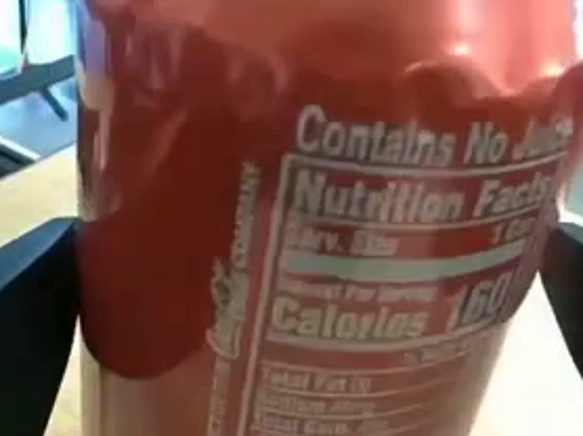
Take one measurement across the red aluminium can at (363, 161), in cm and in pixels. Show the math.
True span ~ 5.6 cm
Edges: (80, 161), (575, 161)
Apparent span = 575 - 80 = 495 px
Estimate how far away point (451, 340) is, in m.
0.08
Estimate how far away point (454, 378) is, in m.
0.08
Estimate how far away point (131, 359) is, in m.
0.09
